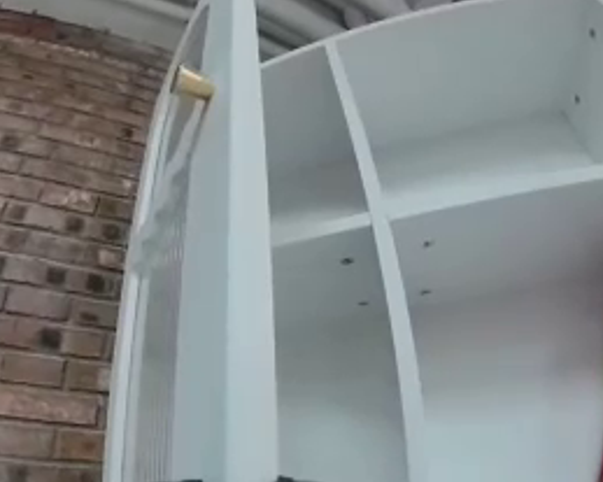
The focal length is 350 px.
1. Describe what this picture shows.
A tilted view looks up at an empty white cabinet with divided shelves and an open door with a gold-coloured knob, beside a brick wall.
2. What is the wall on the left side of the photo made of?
Brick
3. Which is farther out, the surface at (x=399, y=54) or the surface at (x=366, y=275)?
The surface at (x=399, y=54).
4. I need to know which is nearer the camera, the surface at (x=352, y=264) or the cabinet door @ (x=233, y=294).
The cabinet door @ (x=233, y=294).
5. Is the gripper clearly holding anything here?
No, nothing can be seen in its grip
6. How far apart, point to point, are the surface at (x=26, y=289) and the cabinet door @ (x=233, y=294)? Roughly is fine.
605 mm.
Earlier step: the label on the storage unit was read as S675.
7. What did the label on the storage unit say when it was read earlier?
S675
